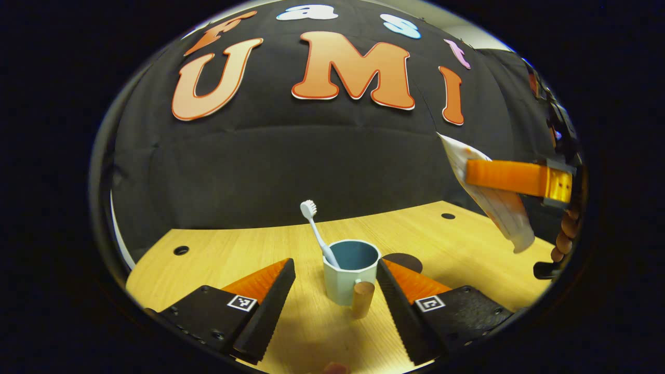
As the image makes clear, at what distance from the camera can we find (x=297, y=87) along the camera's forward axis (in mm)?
350

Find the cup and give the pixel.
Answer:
(349,270)

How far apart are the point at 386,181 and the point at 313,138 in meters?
0.283

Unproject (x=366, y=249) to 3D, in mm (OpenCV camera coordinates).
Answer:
(52, 104, 237)

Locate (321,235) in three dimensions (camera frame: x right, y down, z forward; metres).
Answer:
(-0.030, 0.147, 0.457)

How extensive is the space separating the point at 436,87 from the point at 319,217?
2.413 feet

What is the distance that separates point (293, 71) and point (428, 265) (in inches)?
25.14

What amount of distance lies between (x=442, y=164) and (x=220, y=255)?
845 mm

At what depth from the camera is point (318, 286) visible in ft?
0.863

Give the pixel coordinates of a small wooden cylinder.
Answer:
(362, 299)

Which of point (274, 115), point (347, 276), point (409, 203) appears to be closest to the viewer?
point (347, 276)

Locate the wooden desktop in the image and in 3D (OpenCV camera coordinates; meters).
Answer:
(218, 265), at (-0.268, 0.202, 0.286)

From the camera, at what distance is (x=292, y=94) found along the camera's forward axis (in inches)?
14.08

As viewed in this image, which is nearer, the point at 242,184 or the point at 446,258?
the point at 446,258

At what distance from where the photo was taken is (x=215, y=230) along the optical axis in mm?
438

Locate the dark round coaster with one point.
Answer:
(402, 261)

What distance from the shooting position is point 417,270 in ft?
0.918

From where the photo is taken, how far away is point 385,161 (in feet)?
1.647

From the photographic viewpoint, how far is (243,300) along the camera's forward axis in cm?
6.2

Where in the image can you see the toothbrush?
(316,231)

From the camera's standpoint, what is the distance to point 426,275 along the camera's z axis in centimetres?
26.0

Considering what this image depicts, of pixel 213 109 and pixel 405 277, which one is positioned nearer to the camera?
pixel 405 277
